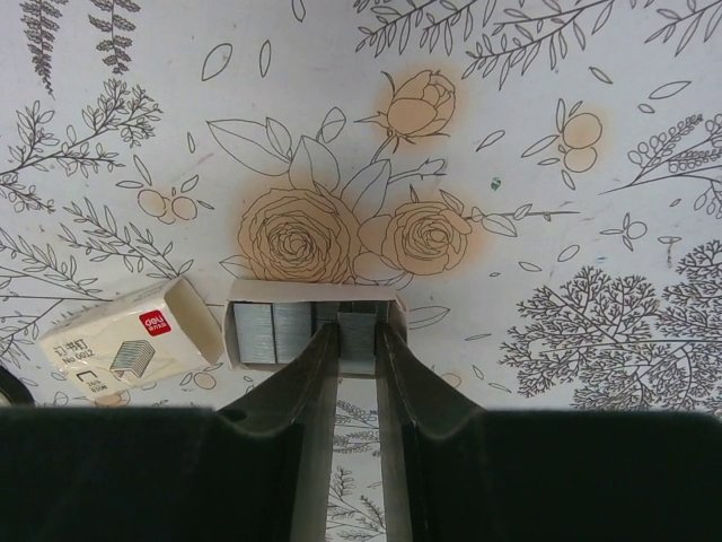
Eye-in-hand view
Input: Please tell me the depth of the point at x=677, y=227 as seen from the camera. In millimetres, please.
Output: 131
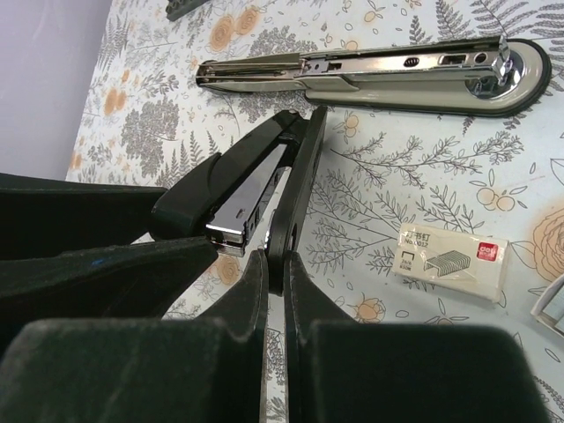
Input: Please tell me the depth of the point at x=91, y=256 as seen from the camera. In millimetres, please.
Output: 114
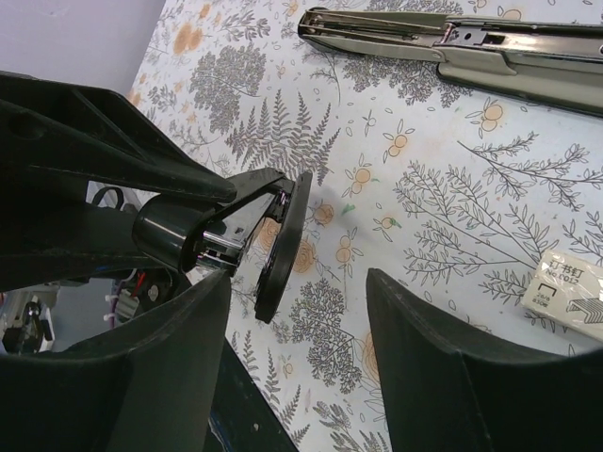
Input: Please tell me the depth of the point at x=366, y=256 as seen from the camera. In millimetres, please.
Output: 264
